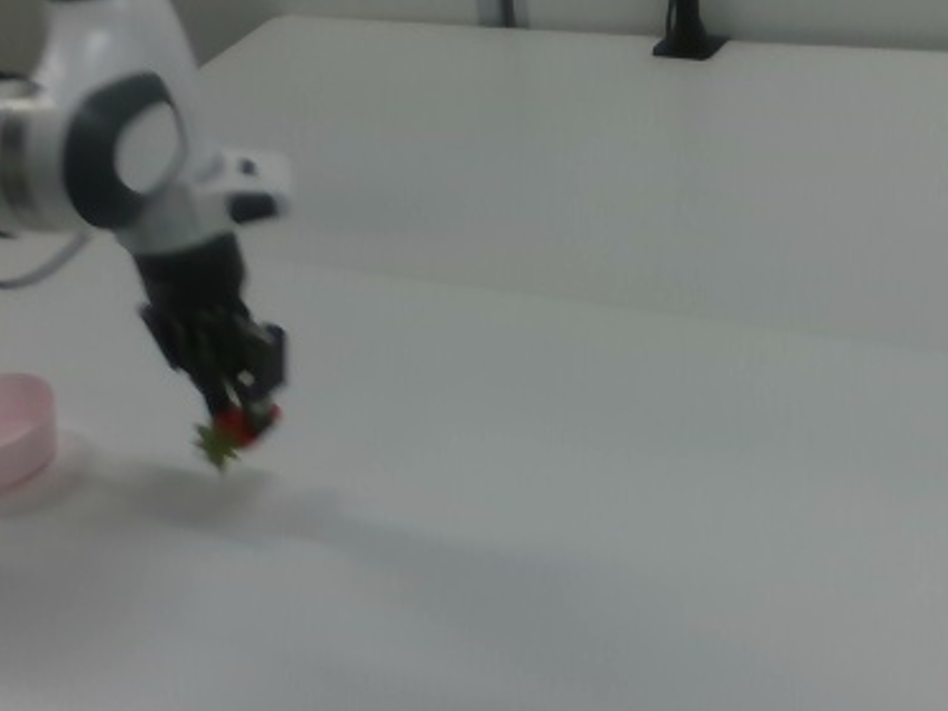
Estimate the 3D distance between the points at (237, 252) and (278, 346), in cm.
7.3
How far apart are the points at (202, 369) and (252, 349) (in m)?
0.100
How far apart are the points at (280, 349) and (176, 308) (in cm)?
7.9
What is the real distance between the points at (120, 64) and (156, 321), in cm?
25.6
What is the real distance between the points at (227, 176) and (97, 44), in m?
0.136
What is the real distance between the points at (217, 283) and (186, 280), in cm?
2.2
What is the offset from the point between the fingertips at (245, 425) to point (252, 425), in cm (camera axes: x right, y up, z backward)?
1.0, 0.1, 3.1
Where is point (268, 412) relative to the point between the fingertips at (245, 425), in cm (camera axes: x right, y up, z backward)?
2.2, 1.1, 3.2
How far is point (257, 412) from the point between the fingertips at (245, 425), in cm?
4.3
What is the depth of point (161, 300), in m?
1.086
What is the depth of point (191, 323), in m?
1.128
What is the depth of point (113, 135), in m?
0.923
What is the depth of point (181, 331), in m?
1.127
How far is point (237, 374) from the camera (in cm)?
112.8
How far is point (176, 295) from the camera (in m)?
1.078
